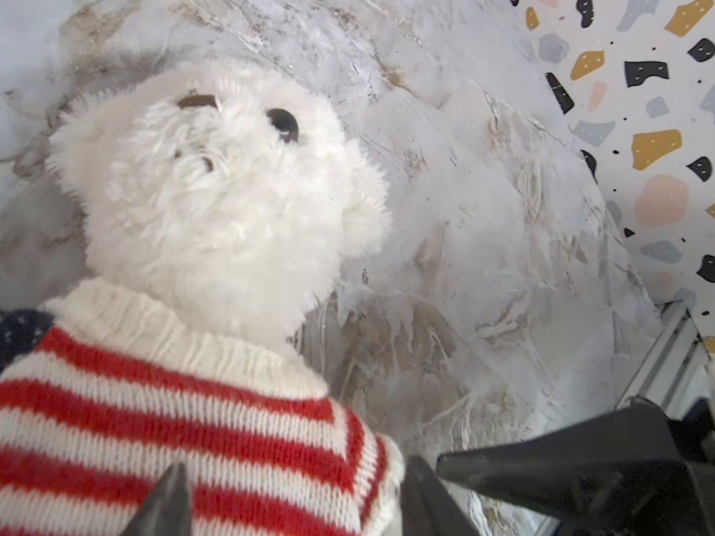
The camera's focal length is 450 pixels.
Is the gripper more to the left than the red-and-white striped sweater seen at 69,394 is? nope
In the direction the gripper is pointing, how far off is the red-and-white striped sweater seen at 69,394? Around 3.5 cm forward.
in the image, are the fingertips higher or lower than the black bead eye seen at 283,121 The fingertips are lower in the image.
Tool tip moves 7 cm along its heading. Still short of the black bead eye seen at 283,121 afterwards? yep
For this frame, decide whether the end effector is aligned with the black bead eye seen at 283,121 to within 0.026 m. nope
